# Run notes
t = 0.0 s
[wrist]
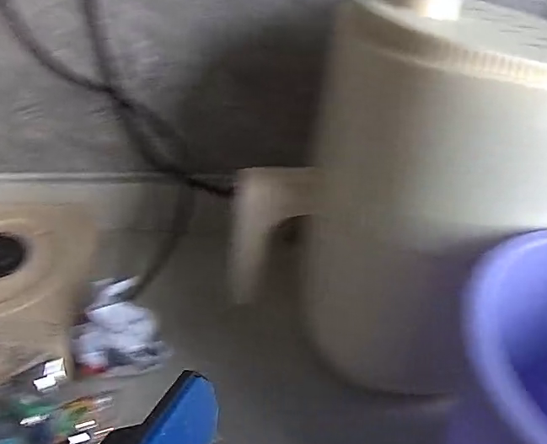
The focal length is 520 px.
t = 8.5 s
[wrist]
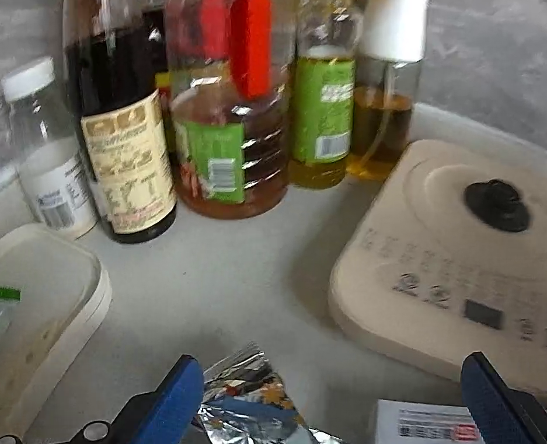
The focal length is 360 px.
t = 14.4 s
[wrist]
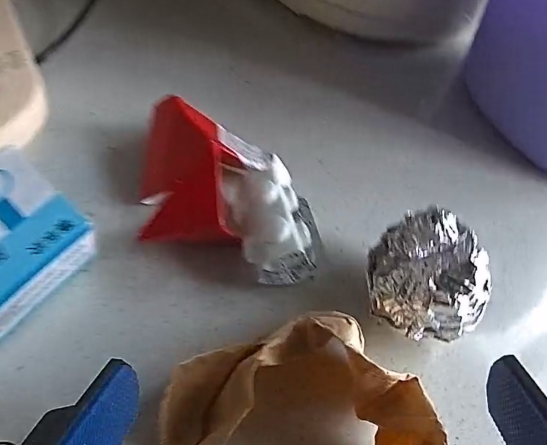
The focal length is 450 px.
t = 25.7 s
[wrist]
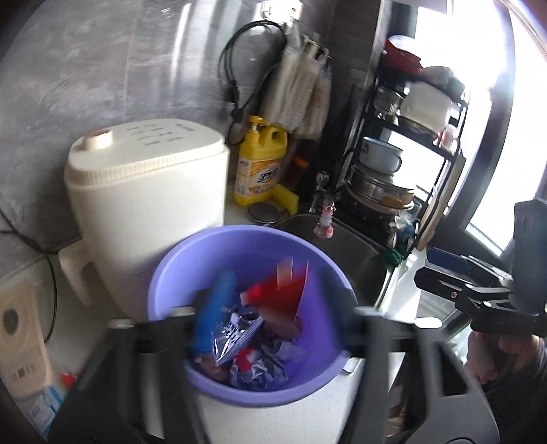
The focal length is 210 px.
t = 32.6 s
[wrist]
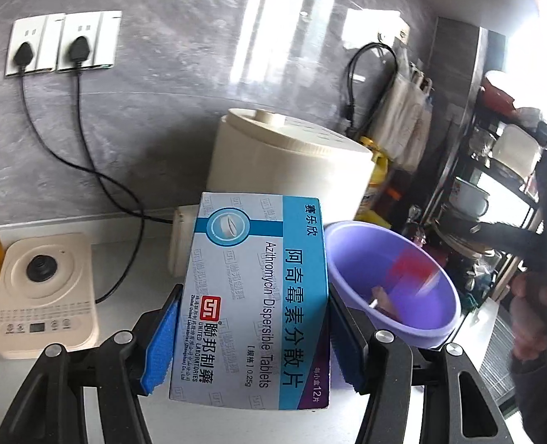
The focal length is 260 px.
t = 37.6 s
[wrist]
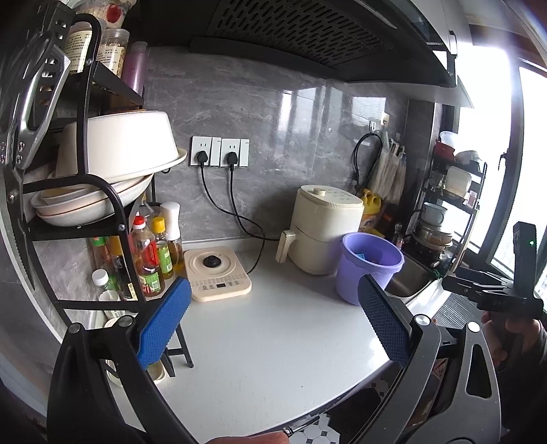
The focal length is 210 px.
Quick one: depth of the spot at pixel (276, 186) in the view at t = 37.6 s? 28.6 inches.
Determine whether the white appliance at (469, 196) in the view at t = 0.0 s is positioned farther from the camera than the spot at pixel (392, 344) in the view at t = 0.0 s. no
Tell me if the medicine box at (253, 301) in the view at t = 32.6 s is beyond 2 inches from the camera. yes
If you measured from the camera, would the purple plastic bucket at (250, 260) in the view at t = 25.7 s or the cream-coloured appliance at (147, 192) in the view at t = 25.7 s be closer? It looks like the cream-coloured appliance is nearer.
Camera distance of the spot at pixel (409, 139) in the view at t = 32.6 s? Looks like 24.6 inches.
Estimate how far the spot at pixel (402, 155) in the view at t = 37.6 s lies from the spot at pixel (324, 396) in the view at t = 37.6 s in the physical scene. Just about 39.0 inches.
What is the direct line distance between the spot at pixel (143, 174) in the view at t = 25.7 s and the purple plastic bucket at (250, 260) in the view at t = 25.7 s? That's roughly 6.6 inches.
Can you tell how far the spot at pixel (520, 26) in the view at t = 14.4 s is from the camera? It's 8.4 inches away.
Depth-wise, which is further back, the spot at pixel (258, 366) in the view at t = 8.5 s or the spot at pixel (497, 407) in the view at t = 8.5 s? Looks like the spot at pixel (258, 366) in the view at t = 8.5 s.
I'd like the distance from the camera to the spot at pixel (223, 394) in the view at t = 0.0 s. Looks like 14.1 inches.
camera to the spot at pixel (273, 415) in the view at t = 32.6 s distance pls Somewhere near 9.2 inches.
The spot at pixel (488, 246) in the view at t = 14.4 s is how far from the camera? It's 8.1 inches away.
